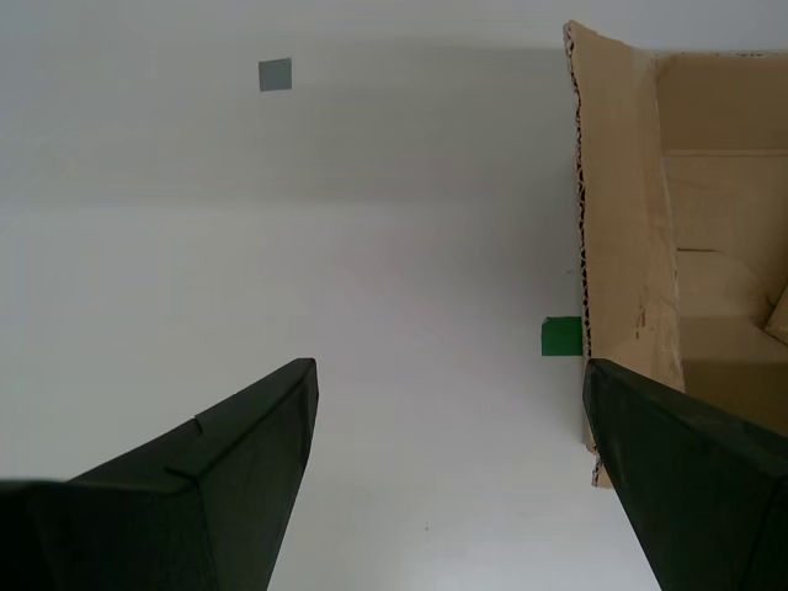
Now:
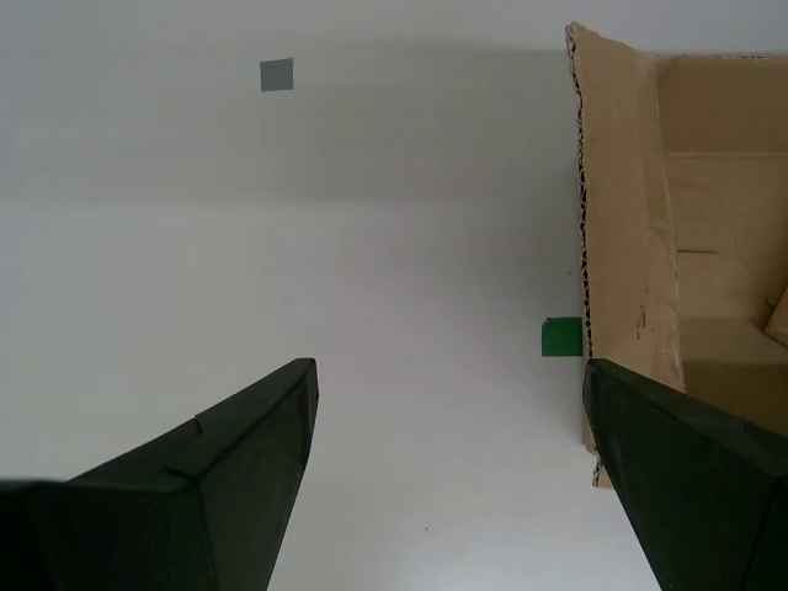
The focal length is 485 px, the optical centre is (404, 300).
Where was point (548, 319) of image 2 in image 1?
[548, 318]
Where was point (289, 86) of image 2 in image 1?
[288, 86]
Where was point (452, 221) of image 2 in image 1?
[451, 220]
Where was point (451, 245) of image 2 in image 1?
[450, 245]
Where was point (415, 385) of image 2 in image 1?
[414, 386]
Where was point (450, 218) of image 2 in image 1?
[448, 218]
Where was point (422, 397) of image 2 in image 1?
[422, 397]
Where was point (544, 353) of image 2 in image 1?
[544, 353]
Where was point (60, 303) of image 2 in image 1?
[58, 304]
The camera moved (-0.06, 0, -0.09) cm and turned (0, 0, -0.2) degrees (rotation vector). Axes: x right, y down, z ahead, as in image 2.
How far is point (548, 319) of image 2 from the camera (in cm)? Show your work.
Same point in image 1: (548, 318)
Lens distortion: small
Without the rotation = (548, 318) rotated by (0, 0, 0.2) degrees = (548, 319)
Shift in x = 548 - 548 = 0 px, too small to triangulate
Depth by eye ≈ 31.7 cm
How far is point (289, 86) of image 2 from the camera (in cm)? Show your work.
Same point in image 1: (288, 86)
Lens distortion: small
Without the rotation = (288, 86) rotated by (0, 0, 0.2) degrees = (289, 86)
Shift in x = 289 - 289 = 0 px, too small to triangulate
Depth by eye ≈ 34.6 cm
